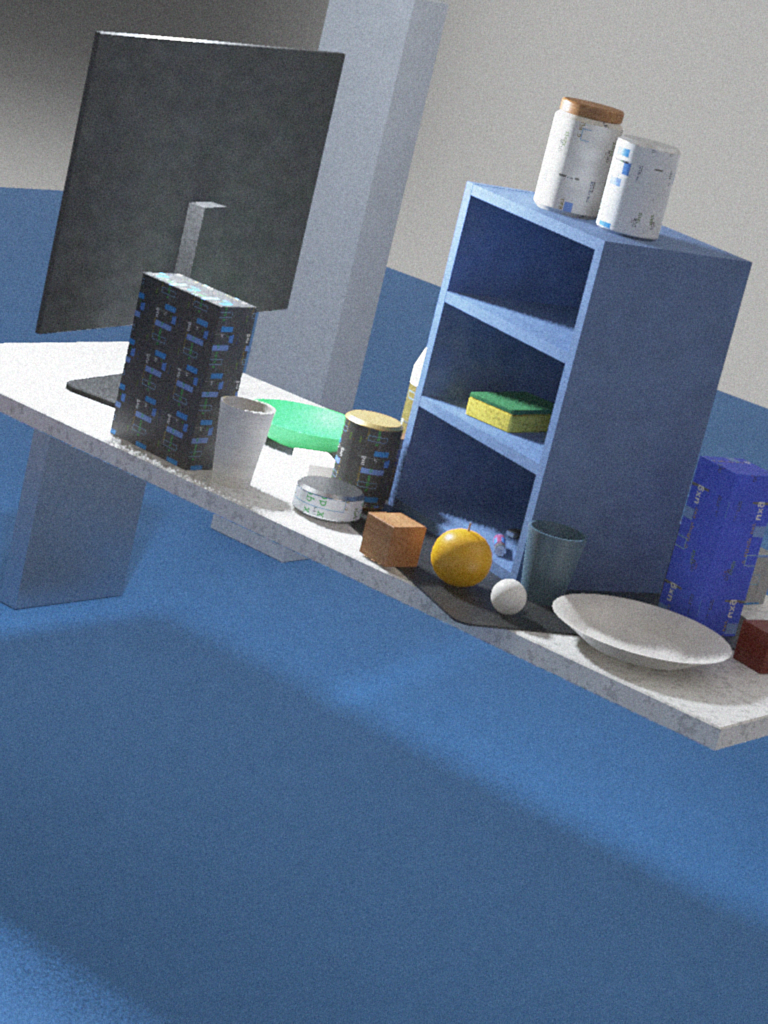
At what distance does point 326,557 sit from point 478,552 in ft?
0.637

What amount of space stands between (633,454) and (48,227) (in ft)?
17.190

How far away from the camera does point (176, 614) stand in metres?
4.395

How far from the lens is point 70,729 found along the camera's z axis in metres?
3.744

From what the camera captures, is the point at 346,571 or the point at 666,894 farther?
the point at 666,894

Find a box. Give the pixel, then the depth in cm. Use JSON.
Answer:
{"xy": [312, 463], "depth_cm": 306.3}

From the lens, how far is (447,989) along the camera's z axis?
3184mm

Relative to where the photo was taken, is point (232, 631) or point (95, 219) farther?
point (232, 631)

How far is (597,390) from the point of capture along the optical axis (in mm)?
2777

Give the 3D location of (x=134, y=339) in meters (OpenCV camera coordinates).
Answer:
(-0.314, -0.217, 3.030)

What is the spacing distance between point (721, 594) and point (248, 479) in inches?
23.50

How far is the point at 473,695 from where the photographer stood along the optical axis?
4.351 meters

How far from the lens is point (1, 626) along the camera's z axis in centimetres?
411.6

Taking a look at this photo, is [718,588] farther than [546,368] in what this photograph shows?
No

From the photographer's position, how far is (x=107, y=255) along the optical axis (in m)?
3.064

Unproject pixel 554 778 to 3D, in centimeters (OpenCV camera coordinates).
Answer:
(28.6, 44.8, 404.0)

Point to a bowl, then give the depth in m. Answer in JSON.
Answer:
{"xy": [305, 425], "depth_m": 3.307}

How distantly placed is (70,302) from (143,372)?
0.420 ft

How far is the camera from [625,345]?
277.5 cm
